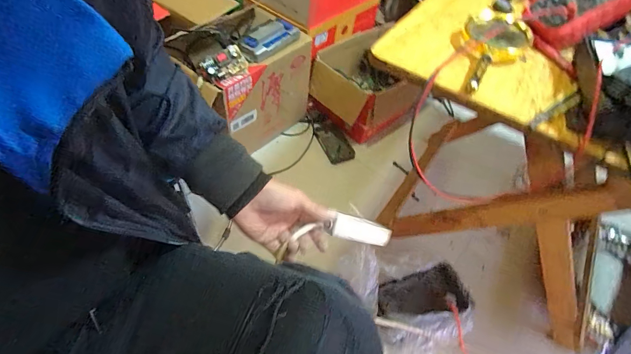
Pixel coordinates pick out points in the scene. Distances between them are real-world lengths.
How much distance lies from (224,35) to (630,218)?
1338 mm

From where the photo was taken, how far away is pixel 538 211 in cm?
56.4

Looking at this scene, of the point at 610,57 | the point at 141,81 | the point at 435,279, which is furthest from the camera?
the point at 435,279

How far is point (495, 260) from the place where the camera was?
2.927 feet

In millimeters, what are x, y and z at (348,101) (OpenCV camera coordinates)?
(97, -222, 1026)

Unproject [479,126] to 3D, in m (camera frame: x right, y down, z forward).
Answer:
(0.482, -0.149, 1.019)

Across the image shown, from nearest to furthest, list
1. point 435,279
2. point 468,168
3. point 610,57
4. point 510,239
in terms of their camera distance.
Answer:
point 610,57 < point 435,279 < point 510,239 < point 468,168

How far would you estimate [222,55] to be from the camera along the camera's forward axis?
79.9 centimetres

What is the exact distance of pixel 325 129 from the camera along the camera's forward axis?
1126 millimetres

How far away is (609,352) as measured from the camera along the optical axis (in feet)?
2.414

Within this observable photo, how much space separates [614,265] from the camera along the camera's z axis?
0.922m

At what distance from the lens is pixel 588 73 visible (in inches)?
18.22

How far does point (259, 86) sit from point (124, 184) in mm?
641

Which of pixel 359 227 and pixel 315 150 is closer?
pixel 359 227

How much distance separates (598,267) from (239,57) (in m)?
1.095

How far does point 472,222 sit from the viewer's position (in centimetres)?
65.9

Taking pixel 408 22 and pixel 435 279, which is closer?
pixel 408 22

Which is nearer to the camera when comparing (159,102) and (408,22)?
(159,102)

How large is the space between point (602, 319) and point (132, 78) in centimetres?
100.5

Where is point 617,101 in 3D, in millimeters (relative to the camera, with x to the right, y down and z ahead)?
(313, -78, 359)

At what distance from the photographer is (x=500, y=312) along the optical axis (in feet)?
2.701

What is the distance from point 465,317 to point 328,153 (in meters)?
0.577

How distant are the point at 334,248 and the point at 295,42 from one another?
53.4cm
